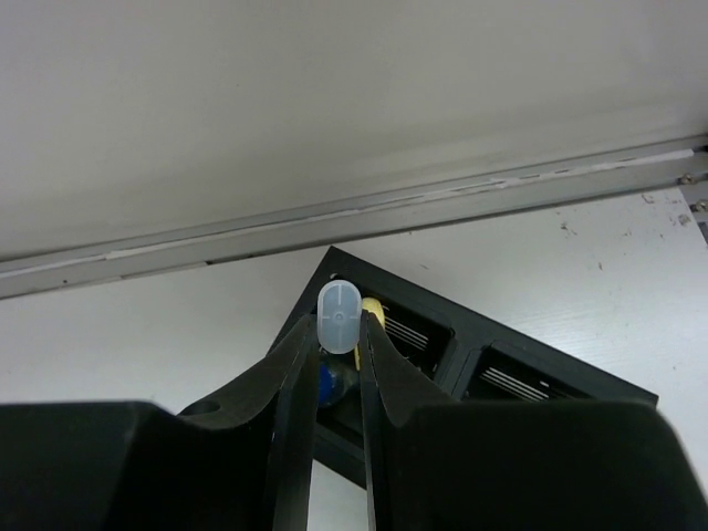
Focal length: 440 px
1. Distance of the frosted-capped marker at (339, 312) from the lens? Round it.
about 14 cm
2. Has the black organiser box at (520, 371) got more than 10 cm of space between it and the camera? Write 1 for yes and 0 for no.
1
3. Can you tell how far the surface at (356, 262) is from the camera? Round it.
about 25 cm
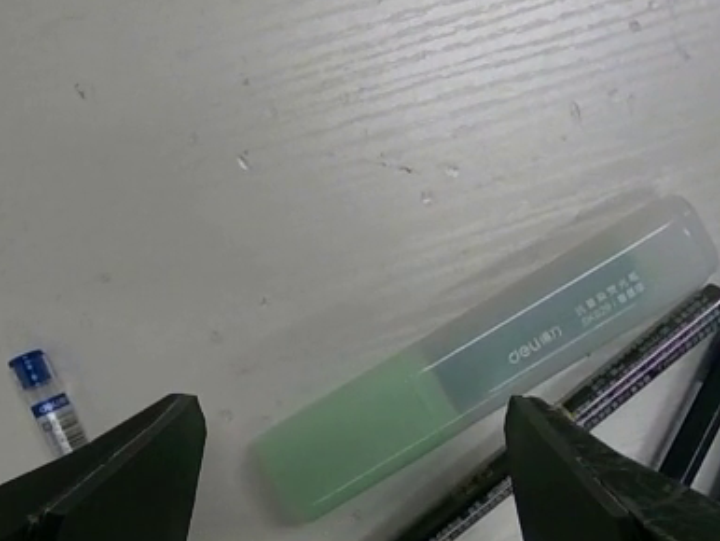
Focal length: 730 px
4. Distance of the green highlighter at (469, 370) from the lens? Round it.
about 17 cm
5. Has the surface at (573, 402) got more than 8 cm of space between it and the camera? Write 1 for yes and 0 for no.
1
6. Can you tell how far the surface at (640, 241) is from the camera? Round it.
about 17 cm
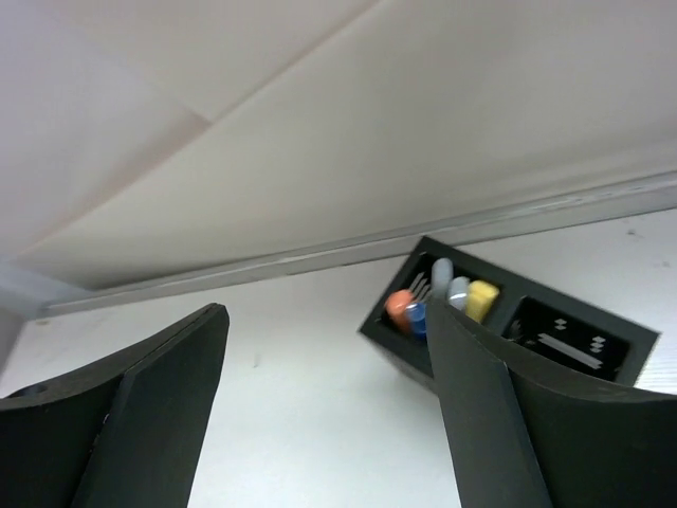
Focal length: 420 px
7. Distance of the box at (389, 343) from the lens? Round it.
about 34 cm
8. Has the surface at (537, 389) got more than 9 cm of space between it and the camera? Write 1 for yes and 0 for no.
0
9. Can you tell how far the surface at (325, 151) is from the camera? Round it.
about 43 cm
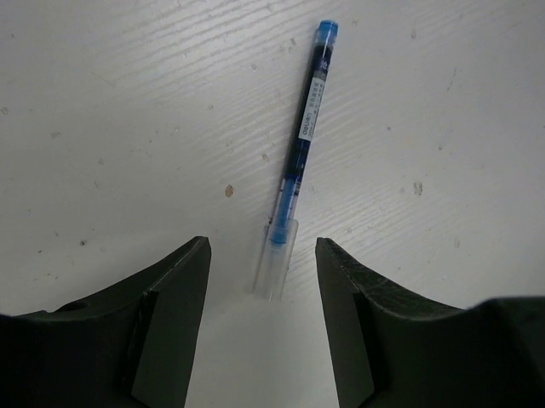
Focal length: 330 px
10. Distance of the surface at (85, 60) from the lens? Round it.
about 14 cm
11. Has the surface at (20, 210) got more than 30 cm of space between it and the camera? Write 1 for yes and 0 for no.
0
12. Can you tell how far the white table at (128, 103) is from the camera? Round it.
about 15 cm
